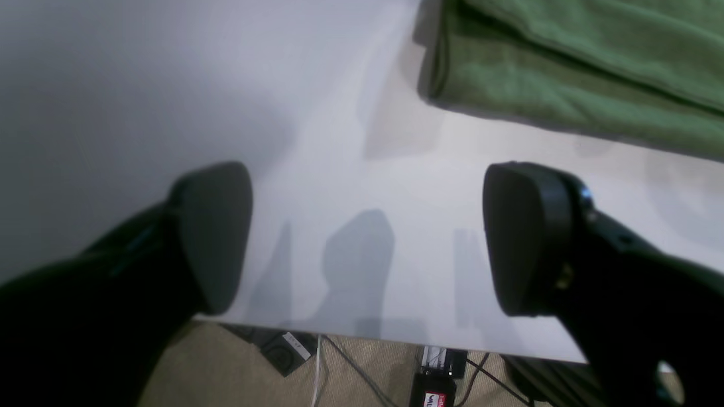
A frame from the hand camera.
The camera sees the surface at [621, 0] at a depth of 179 mm.
The camera is separated from the surface at [515, 339] by 183 mm.
The camera sees the surface at [233, 6] at a depth of 167 mm.
The surface at [233, 6] and the surface at [258, 282] are 128 mm apart.
The distance from the camera to the surface at [517, 305] comes out to 83 mm.
Measured from the camera, the surface at [34, 221] is 166 mm away.
